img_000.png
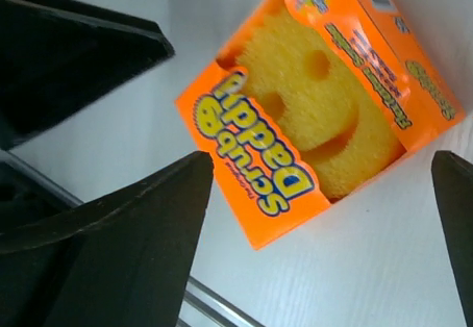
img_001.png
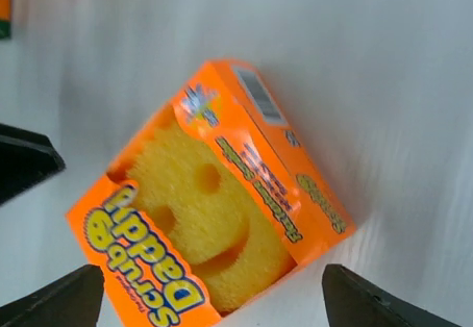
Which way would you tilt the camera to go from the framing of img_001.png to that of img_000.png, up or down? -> Down.
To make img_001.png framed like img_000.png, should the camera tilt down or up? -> Down.
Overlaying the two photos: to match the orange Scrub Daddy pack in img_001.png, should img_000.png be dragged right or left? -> Left.
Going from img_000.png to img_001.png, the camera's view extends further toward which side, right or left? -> Right.
